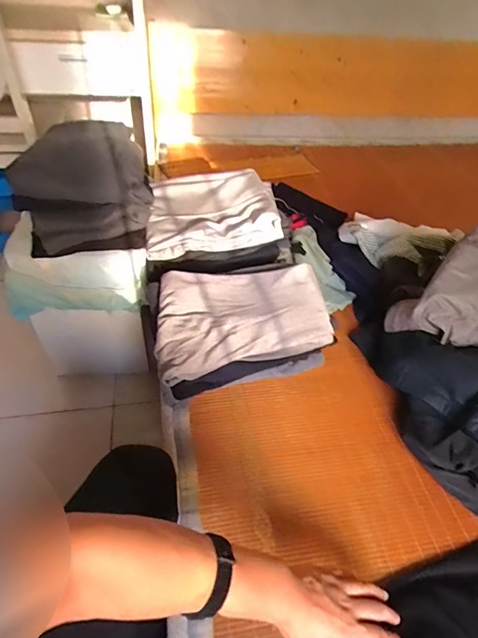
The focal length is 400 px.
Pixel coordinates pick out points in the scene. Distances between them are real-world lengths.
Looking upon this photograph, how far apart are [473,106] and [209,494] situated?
2125 millimetres

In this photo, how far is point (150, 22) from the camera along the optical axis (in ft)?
4.198

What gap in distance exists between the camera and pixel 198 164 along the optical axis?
60.22 inches

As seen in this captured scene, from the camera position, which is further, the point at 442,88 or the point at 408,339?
the point at 442,88

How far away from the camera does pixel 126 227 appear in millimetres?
902

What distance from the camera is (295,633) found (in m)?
0.437

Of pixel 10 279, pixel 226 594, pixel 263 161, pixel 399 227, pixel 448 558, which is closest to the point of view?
pixel 226 594

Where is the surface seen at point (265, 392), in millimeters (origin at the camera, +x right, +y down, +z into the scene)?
(55, 152, 820)

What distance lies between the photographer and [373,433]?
0.785 meters

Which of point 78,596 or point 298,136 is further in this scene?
point 298,136

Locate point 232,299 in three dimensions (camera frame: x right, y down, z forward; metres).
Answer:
(-0.014, -0.041, 0.840)

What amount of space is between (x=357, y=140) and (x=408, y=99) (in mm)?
273

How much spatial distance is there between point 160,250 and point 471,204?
55.81 inches

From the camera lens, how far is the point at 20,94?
116.6cm

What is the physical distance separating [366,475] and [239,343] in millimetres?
334

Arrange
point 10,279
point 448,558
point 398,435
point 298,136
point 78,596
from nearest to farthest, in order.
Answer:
point 78,596 → point 448,558 → point 398,435 → point 10,279 → point 298,136

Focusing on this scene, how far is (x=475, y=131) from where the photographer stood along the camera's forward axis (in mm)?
1961

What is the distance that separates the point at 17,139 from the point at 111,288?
2.531ft

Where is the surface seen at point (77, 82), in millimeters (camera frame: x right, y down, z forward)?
(-498, -731, 1232)

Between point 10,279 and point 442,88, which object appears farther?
point 442,88

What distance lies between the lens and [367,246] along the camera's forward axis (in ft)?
3.490

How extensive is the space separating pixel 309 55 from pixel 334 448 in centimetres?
150.2

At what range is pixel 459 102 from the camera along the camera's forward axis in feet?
6.153
